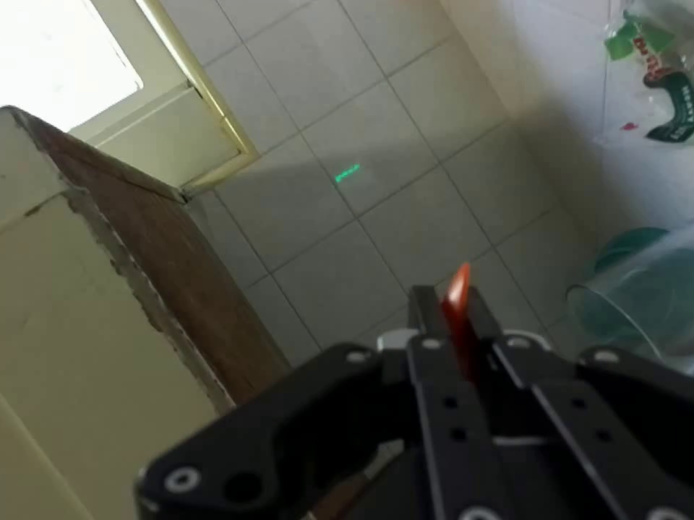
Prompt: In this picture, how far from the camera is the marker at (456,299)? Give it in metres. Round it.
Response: about 0.16 metres

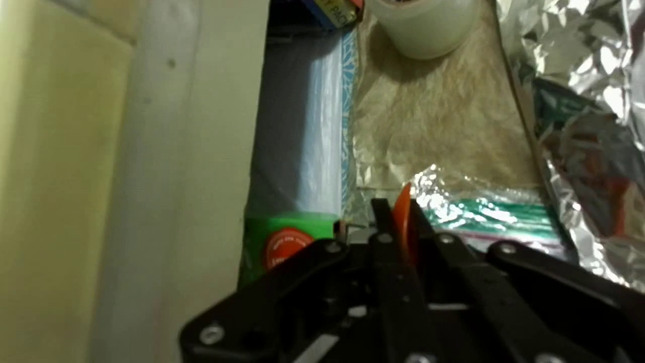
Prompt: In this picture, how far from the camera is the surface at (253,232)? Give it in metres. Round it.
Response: about 0.20 metres

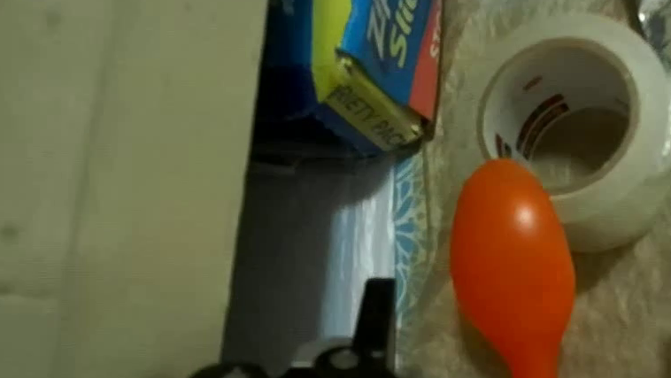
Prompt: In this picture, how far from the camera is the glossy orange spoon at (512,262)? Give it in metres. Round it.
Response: about 0.16 metres

